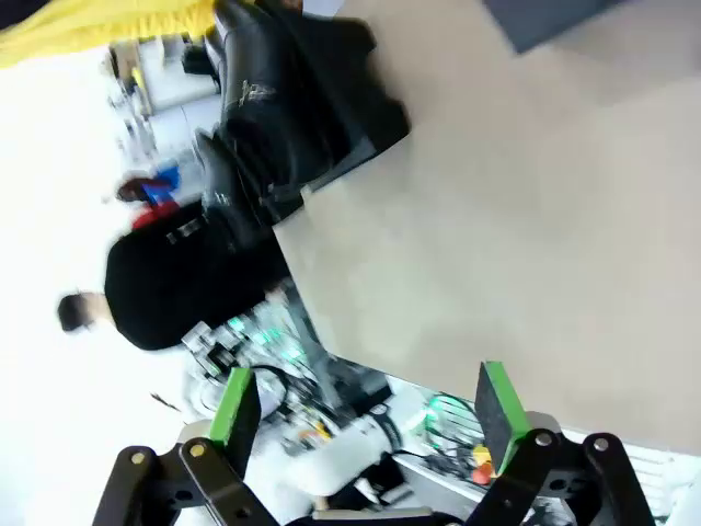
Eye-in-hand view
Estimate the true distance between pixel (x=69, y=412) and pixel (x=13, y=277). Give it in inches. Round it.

Approximately 66 inches

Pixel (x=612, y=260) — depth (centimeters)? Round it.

Approximately 29 centimeters

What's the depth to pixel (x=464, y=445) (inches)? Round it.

Approximately 35 inches

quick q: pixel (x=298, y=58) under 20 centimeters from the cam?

No

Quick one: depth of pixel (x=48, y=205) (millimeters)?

Approximately 3417 millimeters

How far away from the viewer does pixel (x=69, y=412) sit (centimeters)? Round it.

Approximately 364 centimeters

